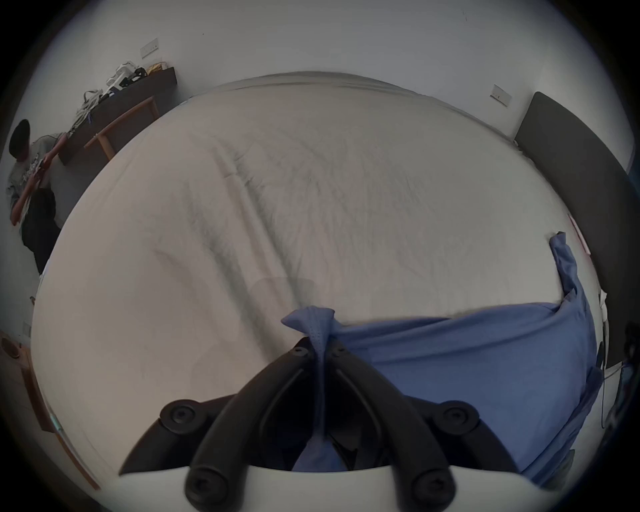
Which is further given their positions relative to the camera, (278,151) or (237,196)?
(278,151)

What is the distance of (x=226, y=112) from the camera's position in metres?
0.337

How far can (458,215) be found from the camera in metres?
0.185

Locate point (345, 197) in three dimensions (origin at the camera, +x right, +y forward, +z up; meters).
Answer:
(0.025, 0.183, 0.059)

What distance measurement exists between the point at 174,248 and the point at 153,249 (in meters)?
0.032

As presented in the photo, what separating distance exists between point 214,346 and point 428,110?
806mm

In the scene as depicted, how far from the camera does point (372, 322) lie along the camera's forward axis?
124 millimetres

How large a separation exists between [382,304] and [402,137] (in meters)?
0.308

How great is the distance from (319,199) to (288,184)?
0.041m

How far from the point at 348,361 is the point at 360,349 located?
0.166ft

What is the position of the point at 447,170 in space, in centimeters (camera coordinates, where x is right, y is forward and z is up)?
(19.9, 23.5, 13.5)

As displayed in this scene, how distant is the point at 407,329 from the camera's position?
0.412ft

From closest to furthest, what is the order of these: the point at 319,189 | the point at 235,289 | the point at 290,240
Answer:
the point at 235,289
the point at 290,240
the point at 319,189

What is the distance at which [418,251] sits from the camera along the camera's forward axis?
0.510ft

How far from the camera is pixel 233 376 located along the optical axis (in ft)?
0.330

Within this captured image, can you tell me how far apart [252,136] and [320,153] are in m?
0.127

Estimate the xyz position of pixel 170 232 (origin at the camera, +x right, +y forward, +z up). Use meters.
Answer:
(-0.154, 0.154, 0.026)

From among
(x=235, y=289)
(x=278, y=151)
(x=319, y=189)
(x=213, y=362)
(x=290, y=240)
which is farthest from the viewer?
(x=278, y=151)

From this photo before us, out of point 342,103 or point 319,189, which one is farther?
point 342,103

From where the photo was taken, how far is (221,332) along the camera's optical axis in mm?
114

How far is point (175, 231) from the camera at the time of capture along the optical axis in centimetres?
15.5

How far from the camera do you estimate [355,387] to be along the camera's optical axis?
63 millimetres

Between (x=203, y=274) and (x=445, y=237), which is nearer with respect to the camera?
(x=203, y=274)
